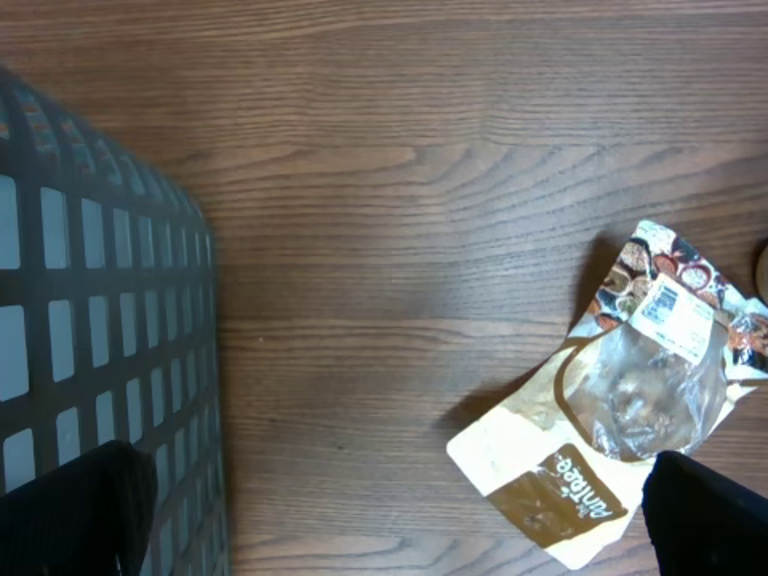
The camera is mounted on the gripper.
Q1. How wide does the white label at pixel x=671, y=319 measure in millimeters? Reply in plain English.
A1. Around 48 millimetres across.

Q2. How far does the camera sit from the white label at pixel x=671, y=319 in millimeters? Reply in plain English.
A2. Its depth is about 318 millimetres.

